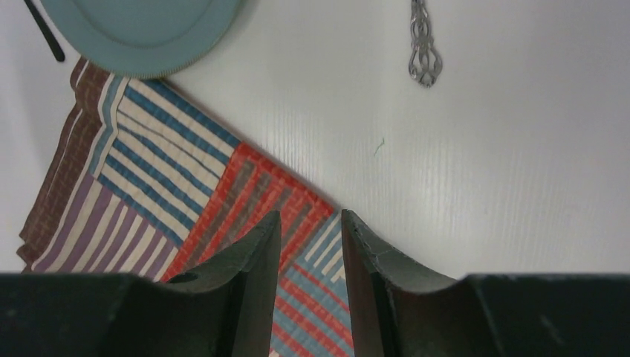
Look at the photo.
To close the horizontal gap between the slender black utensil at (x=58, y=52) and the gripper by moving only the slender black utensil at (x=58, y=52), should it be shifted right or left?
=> right
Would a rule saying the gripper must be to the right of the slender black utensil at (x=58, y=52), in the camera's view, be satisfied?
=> yes
